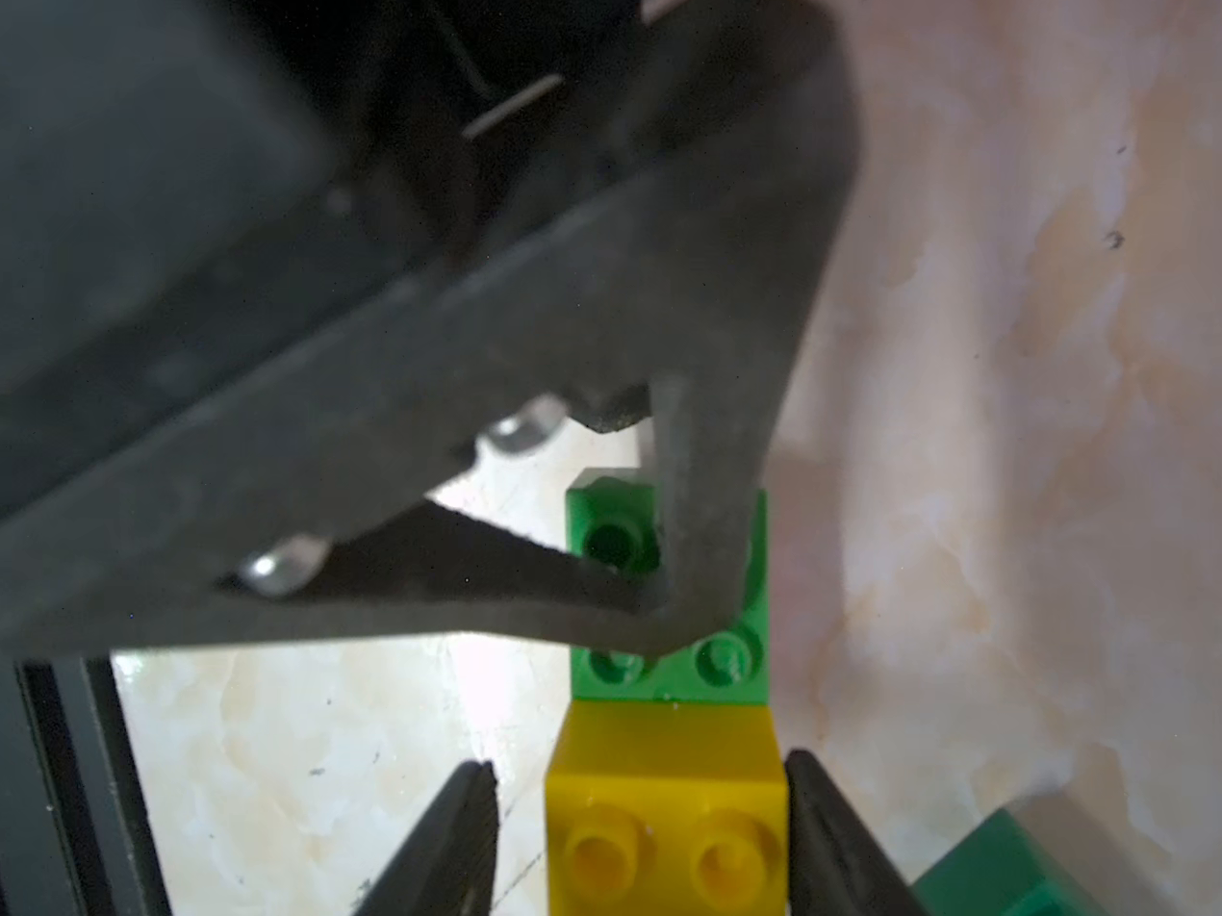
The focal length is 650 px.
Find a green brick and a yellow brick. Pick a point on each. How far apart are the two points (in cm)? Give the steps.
Green brick: pixel (719, 668), depth ≈ 9.9 cm
Yellow brick: pixel (668, 779), depth ≈ 8.3 cm
Gap across the image ≈ 1.2 cm
Depth gap = 9.9 − 8.3 = 1.6 cm
Total distance = √(gap across the image² + depth gap²) = √(1.2² + 1.6²) = 2.0 cm
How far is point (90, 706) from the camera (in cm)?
15.3
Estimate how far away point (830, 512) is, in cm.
13.4
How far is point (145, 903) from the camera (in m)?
0.158
